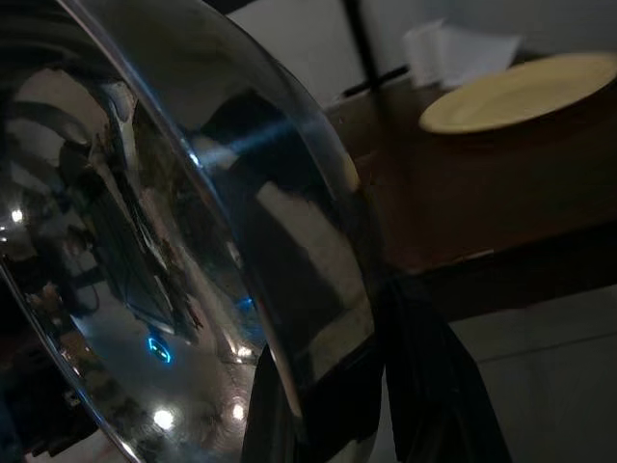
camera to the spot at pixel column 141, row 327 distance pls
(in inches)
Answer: Roughly 7.2 in.
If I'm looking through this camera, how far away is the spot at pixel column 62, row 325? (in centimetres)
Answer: Roughly 19.4 cm.
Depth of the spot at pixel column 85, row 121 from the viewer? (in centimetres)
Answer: Roughly 14.3 cm.
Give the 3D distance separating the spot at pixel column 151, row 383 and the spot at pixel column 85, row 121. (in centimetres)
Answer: Roughly 11.8 cm.
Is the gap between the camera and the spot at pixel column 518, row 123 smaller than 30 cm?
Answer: No.
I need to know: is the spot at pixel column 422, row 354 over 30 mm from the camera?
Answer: Yes.
